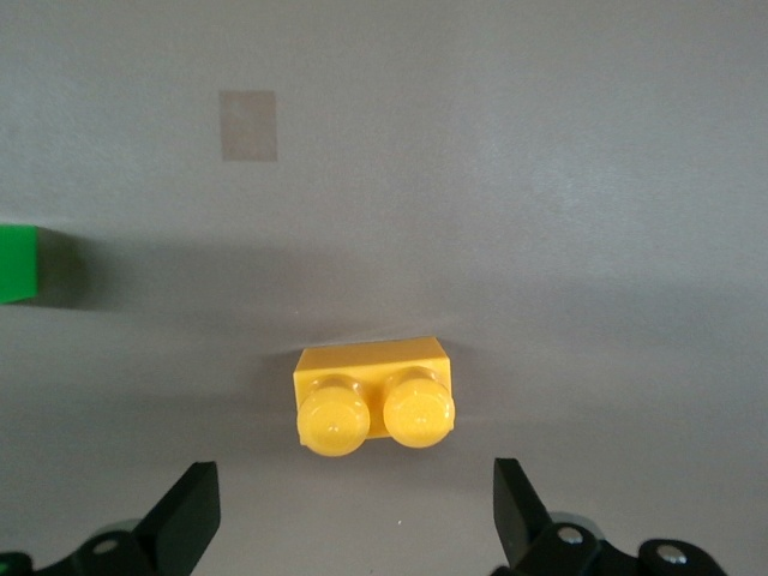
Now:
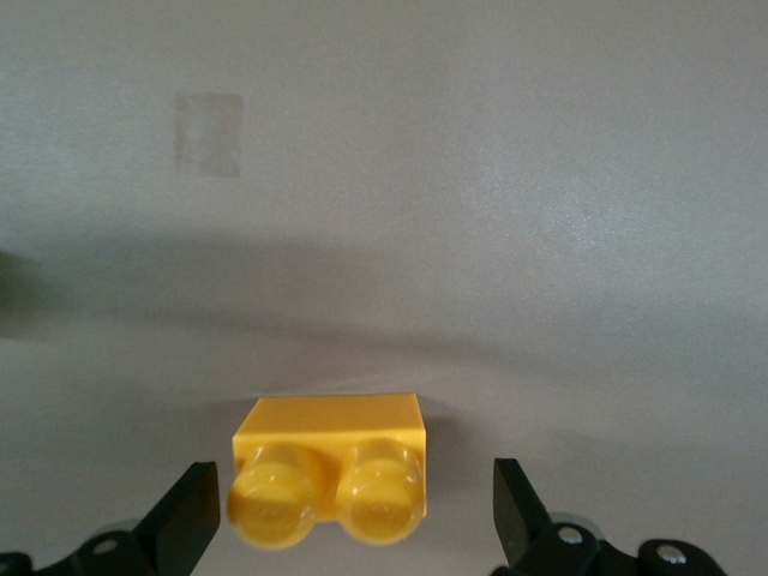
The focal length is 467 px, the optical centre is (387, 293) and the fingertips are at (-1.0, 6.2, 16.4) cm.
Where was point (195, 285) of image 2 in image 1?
[243, 255]
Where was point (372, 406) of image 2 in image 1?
[401, 347]
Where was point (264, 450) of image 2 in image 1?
[319, 382]
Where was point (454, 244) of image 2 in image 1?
[460, 207]
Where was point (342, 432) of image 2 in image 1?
[381, 365]
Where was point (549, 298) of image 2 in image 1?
[543, 249]
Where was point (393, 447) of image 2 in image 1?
[423, 372]
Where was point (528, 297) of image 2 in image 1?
[526, 250]
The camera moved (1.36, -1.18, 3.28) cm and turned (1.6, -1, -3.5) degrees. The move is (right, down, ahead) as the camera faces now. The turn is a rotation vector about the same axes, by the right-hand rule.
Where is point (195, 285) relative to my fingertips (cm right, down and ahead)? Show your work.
In image 1: (243, 255)
Lens distortion: small
Corrected for the turn = (243, 255) rotated by (-1.6, 1, 3.5) degrees = (254, 260)
Shift in x = 254 - 195 = 59 px
Pixels from centre = 254 - 387 = -133 px
Depth = (focal length * move right - pixels from centre * move ahead) / shift = (467 * 1.36 - (-133) * 3.28) / 59 = (635.12 - (-436.24)) / 59 = 1071.36 / 59 = 18.2 cm
Right of the camera = (x - centre x) * depth / focal length = (195 - 387) * 18.2 / 467 = -7.5 cm
Down from the camera = (y - centre y) * depth / focal length = (285 - 293) * 18.2 / 467 = -0.3 cm
From the fingertips = (right, down, depth) - fingertips = (-7.5, -0.3, 18.2) - (-1.0, 6.2, 16.4) = (-6.5, -6.5, 1.8) cm
Would the fingertips close on that exact spot? no
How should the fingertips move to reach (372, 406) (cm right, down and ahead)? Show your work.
In image 1: (401, 347)
Lens distortion: small
Corrected for the turn = (401, 347) rotated by (-1.6, 1, 3.5) degrees = (405, 361)
Shift in y = 361 - 406 = -45 px
Pixels from centre = 361 - 293 = 68 px
Depth = (focal length * move down - pixels from centre * move ahead) / shift = (467 * (-1.18) - 68 * 3.28) / (-45) = (-551.06 - 223.04) / (-45) = -774.1 / (-45) = 17.2 cm
Right of the camera = (x - centre x) * depth / focal length = (372 - 387) * 17.2 / 467 = -0.6 cm
Down from the camera = (y - centre y) * depth / focal length = (406 - 293) * 17.2 / 467 = 4.2 cm
From the fingertips = (right, down, depth) - fingertips = (-0.6, 4.2, 17.2) - (-1.0, 6.2, 16.4) = (0.4, -2.0, 0.8) cm
Would the fingertips close on that exact spot? no
